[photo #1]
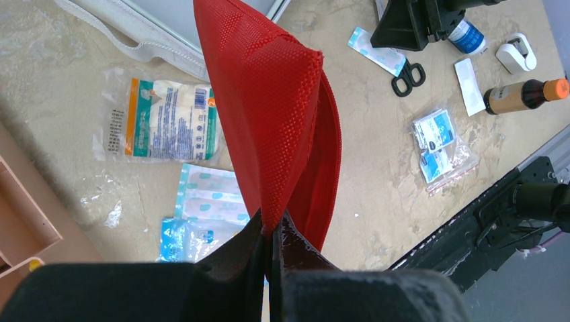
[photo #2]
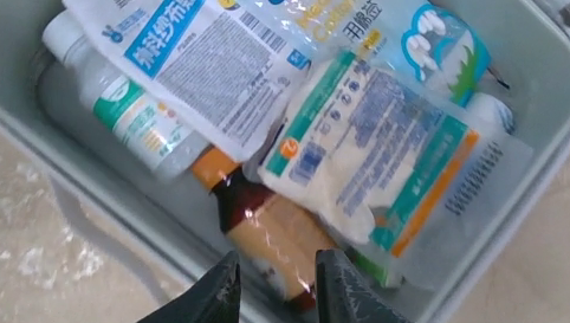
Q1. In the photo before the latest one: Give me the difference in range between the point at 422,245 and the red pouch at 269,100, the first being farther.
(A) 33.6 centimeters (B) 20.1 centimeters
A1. A

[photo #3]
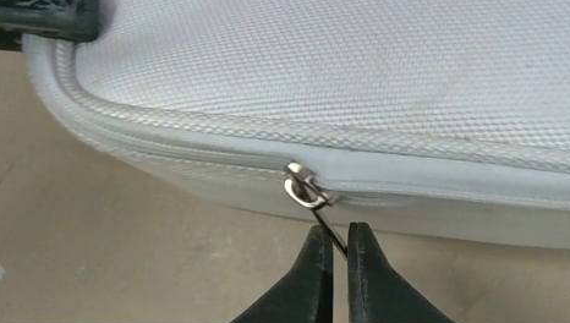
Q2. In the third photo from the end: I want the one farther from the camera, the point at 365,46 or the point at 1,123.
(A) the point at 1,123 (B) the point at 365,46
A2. B

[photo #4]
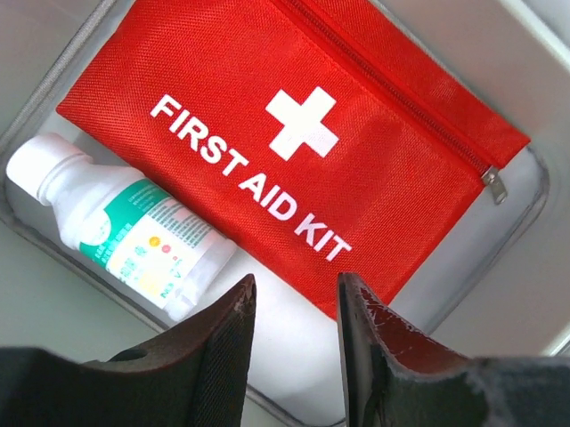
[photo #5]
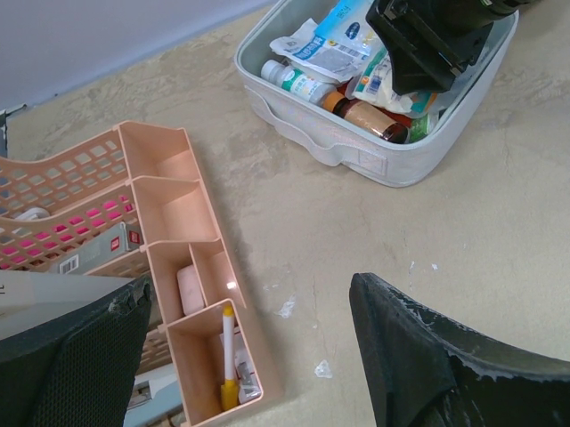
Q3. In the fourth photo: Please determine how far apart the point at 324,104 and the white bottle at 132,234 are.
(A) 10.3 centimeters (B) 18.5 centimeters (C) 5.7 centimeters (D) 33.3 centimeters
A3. A

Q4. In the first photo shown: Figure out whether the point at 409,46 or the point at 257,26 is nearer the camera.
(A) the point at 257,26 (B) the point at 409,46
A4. A

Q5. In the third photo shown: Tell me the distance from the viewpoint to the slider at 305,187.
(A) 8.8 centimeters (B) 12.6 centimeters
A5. B

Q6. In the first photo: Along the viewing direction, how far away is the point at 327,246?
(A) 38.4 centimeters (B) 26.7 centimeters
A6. A

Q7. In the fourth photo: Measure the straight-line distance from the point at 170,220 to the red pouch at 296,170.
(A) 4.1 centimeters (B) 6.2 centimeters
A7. B

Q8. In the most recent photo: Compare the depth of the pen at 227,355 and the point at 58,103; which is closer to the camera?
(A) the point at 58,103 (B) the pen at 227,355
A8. B

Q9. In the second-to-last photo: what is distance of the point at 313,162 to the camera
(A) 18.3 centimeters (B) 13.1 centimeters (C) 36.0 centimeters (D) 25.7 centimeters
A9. A

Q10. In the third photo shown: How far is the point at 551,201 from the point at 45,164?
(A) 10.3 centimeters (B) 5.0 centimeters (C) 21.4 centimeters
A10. C

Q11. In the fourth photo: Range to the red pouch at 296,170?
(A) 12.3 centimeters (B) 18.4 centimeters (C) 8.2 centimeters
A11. B

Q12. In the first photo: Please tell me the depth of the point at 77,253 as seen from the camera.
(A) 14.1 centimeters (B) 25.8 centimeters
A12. B

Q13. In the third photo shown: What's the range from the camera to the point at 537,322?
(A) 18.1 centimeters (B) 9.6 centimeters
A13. A

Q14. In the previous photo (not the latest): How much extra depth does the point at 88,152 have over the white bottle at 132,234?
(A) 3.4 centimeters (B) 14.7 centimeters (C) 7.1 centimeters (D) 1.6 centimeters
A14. A

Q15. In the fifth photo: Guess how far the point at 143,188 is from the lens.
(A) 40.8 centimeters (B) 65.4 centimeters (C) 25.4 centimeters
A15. A

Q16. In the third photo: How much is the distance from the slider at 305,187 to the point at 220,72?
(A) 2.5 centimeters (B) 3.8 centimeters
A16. B

